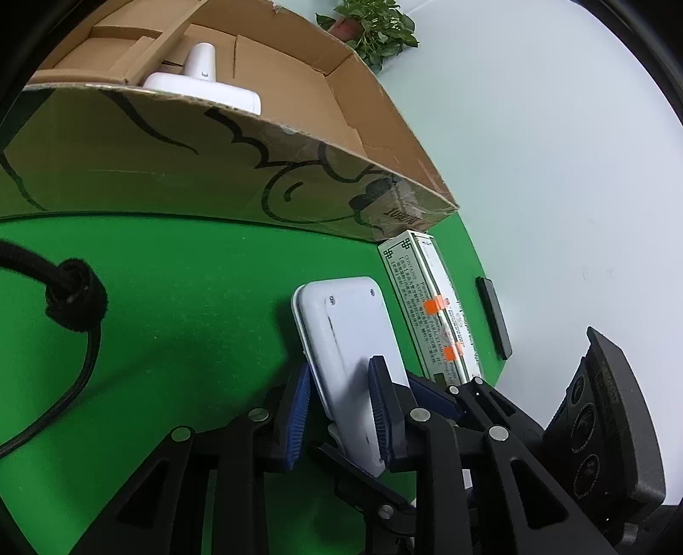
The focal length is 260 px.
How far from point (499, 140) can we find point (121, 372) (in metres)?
0.827

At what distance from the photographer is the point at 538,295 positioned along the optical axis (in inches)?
20.05

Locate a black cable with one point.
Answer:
(72, 299)

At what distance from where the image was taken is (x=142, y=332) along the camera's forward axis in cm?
8.4

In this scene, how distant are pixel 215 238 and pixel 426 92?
2.971 ft

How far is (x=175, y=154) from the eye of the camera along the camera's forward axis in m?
0.076

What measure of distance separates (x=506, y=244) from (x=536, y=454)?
590 millimetres

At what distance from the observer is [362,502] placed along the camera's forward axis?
0.275ft

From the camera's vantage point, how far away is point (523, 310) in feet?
1.756

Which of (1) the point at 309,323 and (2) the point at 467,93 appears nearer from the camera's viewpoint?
(1) the point at 309,323

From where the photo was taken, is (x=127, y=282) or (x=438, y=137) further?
(x=438, y=137)

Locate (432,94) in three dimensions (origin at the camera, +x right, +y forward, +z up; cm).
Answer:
(29.8, 68.2, 61.6)

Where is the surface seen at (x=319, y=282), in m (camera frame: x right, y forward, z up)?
(-0.011, 0.130, -0.002)

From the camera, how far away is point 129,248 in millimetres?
91

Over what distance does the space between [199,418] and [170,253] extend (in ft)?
0.248

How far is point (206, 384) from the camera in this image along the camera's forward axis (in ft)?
0.313

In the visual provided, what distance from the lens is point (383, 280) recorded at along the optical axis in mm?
228
